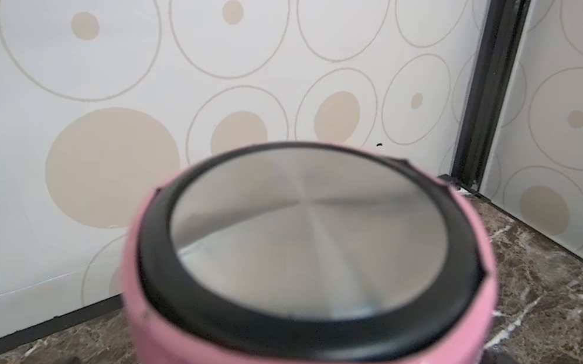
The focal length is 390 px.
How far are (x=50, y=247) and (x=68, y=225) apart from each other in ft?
0.075

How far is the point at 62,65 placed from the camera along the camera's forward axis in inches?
10.69

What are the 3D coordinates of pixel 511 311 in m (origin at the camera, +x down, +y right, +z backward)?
(0.099, 0.181, -0.337)

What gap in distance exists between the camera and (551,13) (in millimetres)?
418

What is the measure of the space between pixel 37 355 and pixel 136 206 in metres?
0.125

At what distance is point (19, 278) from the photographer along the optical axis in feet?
1.065

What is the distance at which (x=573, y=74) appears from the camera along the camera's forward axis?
0.417m

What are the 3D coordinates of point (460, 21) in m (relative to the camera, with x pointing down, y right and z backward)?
(-0.168, 0.187, -0.432)

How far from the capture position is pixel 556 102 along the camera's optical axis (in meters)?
0.441

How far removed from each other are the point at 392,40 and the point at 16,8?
1.060ft

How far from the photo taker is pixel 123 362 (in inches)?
11.60

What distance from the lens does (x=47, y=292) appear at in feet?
1.112

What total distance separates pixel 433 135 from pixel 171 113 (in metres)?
0.330

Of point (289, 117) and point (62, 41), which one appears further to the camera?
point (289, 117)

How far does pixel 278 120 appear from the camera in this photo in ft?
1.245

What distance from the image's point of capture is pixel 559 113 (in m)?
0.442

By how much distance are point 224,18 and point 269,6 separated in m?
0.041

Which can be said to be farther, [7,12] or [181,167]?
[181,167]

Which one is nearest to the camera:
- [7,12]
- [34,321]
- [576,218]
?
[7,12]

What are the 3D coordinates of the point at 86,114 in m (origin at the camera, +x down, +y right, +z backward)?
(-0.049, -0.157, -0.295)

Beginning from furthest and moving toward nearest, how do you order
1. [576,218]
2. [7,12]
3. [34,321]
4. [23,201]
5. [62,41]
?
[576,218] → [34,321] → [23,201] → [62,41] → [7,12]

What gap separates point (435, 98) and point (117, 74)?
0.353 meters

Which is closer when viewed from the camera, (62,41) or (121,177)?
(62,41)
